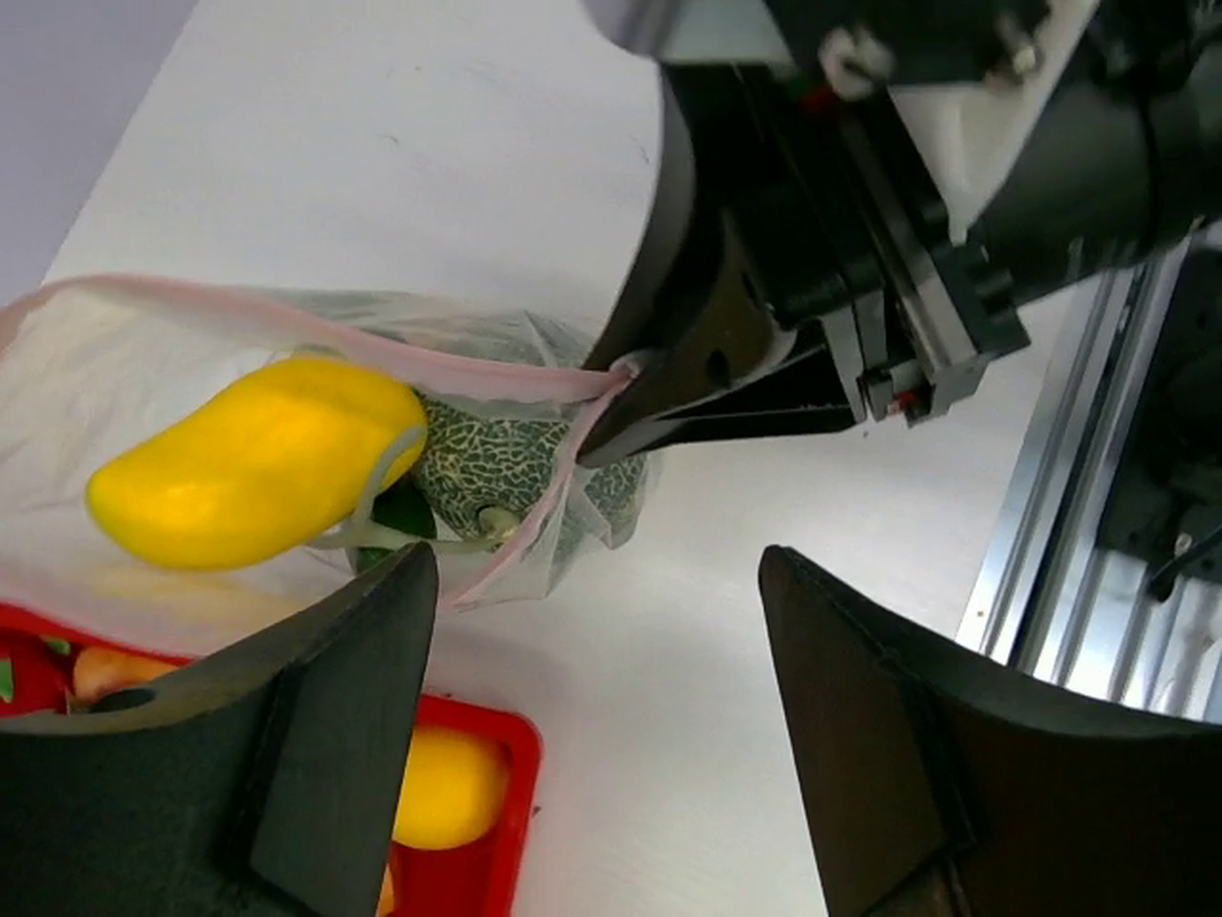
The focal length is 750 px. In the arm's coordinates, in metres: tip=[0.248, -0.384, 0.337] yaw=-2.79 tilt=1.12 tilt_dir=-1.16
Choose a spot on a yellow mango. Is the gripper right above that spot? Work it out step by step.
Yellow mango: pixel (249, 459)
Going straight down, the gripper lands at: (664, 628)
Error right in the image ≈ -0.128 m
Error up in the image ≈ 0.043 m
Image right, in the arm's axes = (cos(yaw), sin(yaw)) = (cos(-2.79), sin(-2.79)) = (-0.939, -0.344)
Image up, in the arm's axes = (-sin(yaw), cos(yaw)) = (0.344, -0.939)
Move = error right · image right + error up · image up = -0.128 · (-0.939, -0.344) + 0.043 · (0.344, -0.939) = (0.135, 0.004) m
Target = tip + move = (0.248, -0.384) + (0.135, 0.004) = (0.383, -0.380) m
Length of the move = √(0.135² + 0.004²) = 0.135 m
Lined up (within 0.02 m)? 0.135 ≥ 0.02, so no
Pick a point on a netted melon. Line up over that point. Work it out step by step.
Netted melon: pixel (506, 469)
Going straight down, the gripper lands at: (664, 628)
Error right in the image ≈ -0.056 m
Error up in the image ≈ 0.054 m
Image right, in the arm's axes = (cos(yaw), sin(yaw)) = (cos(-2.79), sin(-2.79)) = (-0.939, -0.344)
Image up, in the arm's axes = (-sin(yaw), cos(yaw)) = (0.344, -0.939)
Move = error right · image right + error up · image up = -0.056 · (-0.939, -0.344) + 0.054 · (0.344, -0.939) = (0.071, -0.031) m
Target = tip + move = (0.248, -0.384) + (0.071, -0.031) = (0.319, -0.415) m
Length of the move = √(0.071² + (-0.031)²) = 0.077 m
Lined up before the move (within 0.02 m)? 0.077 ≥ 0.02, so no
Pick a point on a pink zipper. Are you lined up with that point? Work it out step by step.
Pink zipper: pixel (497, 375)
Going straight down, the gripper lands at: (664, 628)
Error right in the image ≈ -0.033 m
Error up in the image ≈ 0.053 m
Image right, in the arm's axes = (cos(yaw), sin(yaw)) = (cos(-2.79), sin(-2.79)) = (-0.939, -0.344)
Image up, in the arm's axes = (-sin(yaw), cos(yaw)) = (0.344, -0.939)
Move = error right · image right + error up · image up = -0.033 · (-0.939, -0.344) + 0.053 · (0.344, -0.939) = (0.049, -0.038) m
Target = tip + move = (0.248, -0.384) + (0.049, -0.038) = (0.297, -0.422) m
Length of the move = √(0.049² + (-0.038)²) = 0.062 m
Lined up (within 0.02 m)? 0.062 ≥ 0.02, so no
